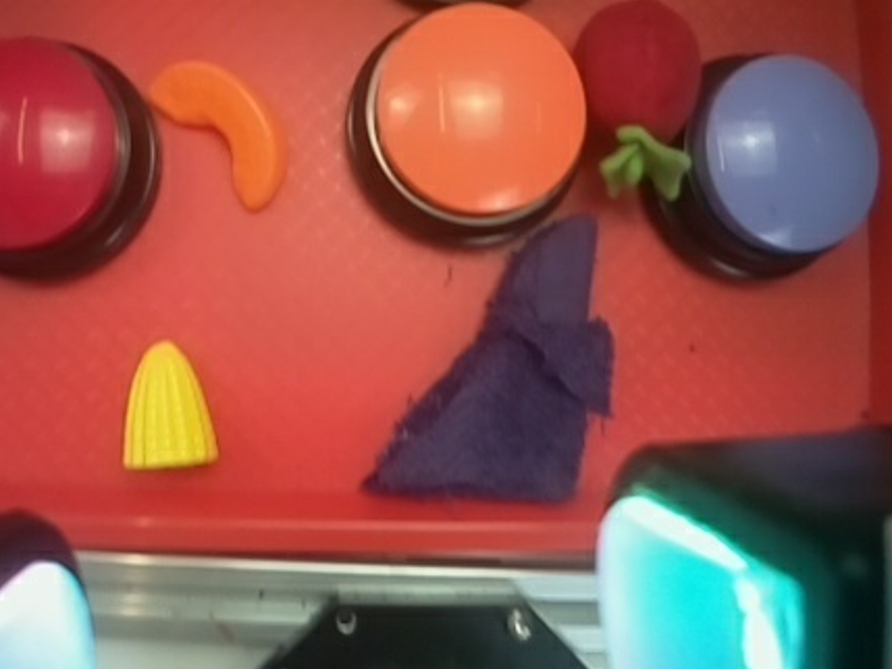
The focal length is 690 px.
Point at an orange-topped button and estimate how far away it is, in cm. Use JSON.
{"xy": [477, 92], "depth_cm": 22.6}
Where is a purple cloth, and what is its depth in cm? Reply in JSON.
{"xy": [495, 431], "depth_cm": 24.2}
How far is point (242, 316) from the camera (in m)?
0.252
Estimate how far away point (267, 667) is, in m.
0.228
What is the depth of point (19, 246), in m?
0.223
